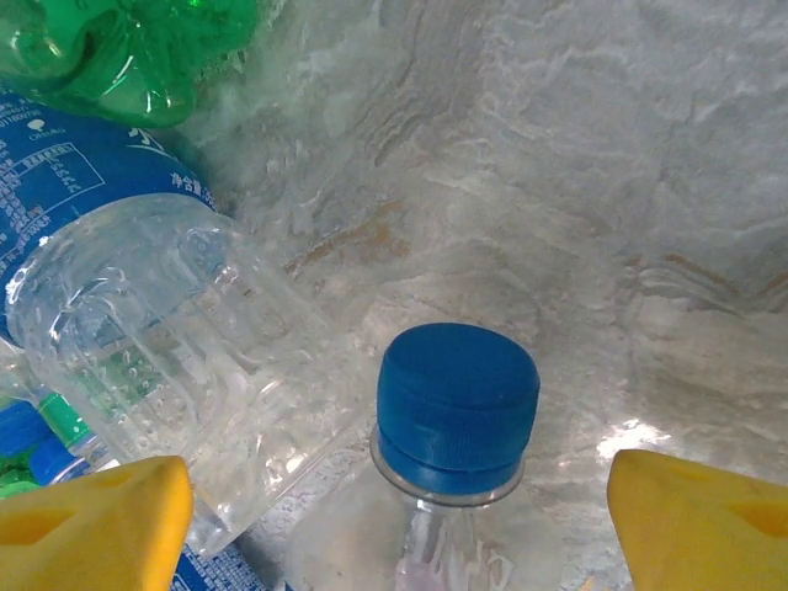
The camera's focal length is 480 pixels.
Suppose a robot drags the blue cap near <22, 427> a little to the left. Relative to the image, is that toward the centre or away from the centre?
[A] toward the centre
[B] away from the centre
[B]
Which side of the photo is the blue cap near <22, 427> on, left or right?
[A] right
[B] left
[B]
